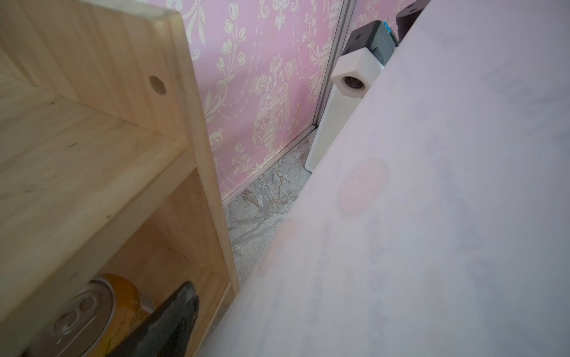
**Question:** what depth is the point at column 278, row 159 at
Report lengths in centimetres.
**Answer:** Looks like 73.0 centimetres.

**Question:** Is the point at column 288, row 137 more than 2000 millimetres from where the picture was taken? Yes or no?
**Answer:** No.

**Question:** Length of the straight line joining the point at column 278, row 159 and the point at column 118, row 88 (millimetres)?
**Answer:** Around 640 millimetres.

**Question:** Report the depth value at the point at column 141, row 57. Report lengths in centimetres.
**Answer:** Roughly 7.7 centimetres.

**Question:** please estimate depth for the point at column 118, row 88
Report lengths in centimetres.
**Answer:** 9.4 centimetres, roughly.

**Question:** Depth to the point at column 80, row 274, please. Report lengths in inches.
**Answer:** 2.7 inches or so.

